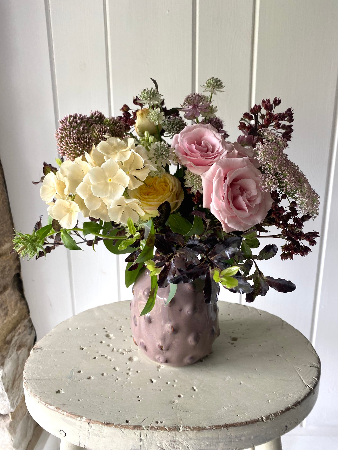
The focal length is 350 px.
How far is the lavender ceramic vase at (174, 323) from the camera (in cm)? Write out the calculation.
Endpoints: (145, 268), (208, 354)
Actual size ≈ 18.3 cm
Size in the image = √((208 − 145)² + (354 − 268)²) = 107 px
Distance = focal length × actual size ÷ size in the image = 350 × 18.3 ÷ 107 = 59.9 cm
